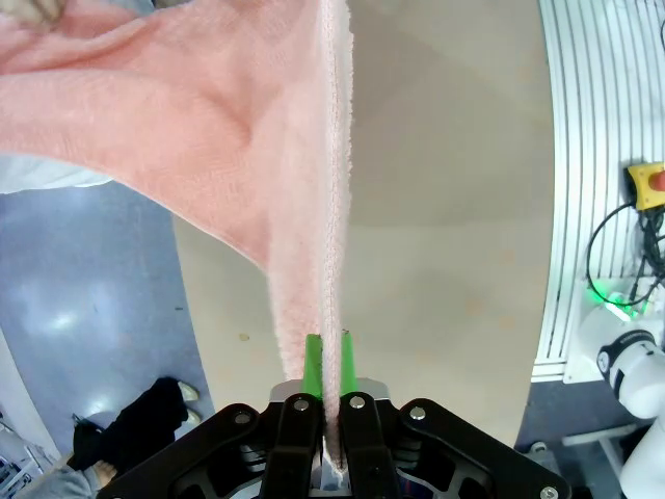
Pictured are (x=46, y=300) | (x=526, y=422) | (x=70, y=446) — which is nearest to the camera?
(x=526, y=422)

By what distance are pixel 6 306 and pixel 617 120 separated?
11.472ft

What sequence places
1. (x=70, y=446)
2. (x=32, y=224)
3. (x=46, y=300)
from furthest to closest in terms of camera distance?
(x=70, y=446)
(x=46, y=300)
(x=32, y=224)

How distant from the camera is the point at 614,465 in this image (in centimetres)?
134.0

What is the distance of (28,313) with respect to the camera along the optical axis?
205.7 cm

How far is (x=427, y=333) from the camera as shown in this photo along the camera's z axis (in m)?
0.569

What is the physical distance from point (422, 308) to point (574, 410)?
165.1 centimetres

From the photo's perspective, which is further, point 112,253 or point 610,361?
point 112,253

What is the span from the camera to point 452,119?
473 millimetres

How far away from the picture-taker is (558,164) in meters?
0.581

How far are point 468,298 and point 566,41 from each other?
0.504 metres

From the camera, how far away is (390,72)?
471mm

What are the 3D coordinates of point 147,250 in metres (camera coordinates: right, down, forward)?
(-0.885, -0.026, 1.666)

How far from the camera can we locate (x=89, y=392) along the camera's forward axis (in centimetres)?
212.0

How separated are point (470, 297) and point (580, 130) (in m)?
0.378

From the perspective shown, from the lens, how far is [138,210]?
1616mm

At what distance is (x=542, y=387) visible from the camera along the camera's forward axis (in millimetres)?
1540

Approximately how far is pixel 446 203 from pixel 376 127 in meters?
0.143

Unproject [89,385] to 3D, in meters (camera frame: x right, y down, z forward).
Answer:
(-1.644, 0.883, 2.095)

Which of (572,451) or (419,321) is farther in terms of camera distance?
(572,451)

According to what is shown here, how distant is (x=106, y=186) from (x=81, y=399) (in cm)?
165.8

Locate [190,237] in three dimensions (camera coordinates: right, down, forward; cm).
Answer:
(-23.4, -3.0, 59.8)

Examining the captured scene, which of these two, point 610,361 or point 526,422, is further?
point 526,422
